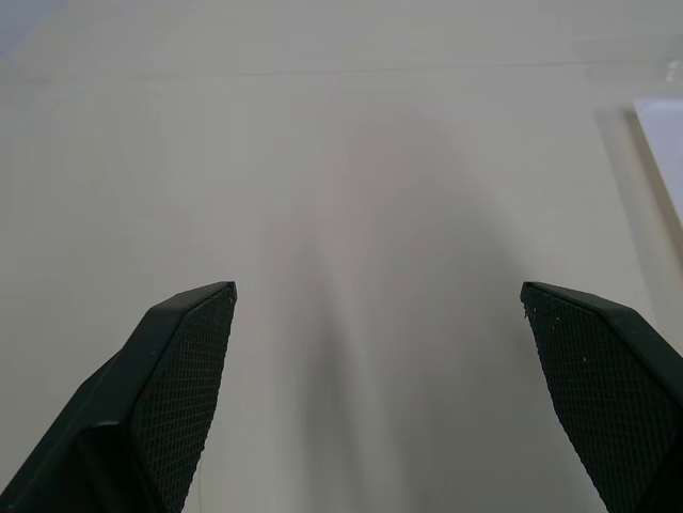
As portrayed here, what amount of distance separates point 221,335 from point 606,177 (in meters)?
0.22

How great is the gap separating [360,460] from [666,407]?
0.11m

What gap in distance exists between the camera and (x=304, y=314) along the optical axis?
18.6 centimetres

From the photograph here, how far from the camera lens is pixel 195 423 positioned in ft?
0.24

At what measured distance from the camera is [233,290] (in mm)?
100

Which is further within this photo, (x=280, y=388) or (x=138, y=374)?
(x=280, y=388)

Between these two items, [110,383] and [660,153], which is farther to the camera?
[660,153]

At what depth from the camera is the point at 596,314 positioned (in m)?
0.07

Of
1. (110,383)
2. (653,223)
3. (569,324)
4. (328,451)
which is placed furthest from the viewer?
(653,223)

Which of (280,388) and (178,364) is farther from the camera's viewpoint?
(280,388)

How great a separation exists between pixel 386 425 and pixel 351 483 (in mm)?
23

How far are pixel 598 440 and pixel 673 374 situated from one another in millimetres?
19

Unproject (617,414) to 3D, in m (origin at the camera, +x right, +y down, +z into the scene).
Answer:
(0.044, 0.025, 0.067)

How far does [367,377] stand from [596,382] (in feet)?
0.34

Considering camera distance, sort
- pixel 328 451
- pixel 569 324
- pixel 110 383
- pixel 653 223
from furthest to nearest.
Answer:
1. pixel 653 223
2. pixel 328 451
3. pixel 569 324
4. pixel 110 383

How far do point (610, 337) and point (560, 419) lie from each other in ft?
0.08

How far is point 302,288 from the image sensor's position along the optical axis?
0.19 m

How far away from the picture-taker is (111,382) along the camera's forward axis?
0.194ft

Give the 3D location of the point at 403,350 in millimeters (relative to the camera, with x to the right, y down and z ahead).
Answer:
(25, 36, 171)

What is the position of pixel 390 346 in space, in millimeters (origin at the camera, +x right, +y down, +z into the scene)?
(19, 35, 173)

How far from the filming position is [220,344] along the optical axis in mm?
91

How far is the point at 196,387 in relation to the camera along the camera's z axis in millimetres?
75

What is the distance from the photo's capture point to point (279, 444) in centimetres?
15.4
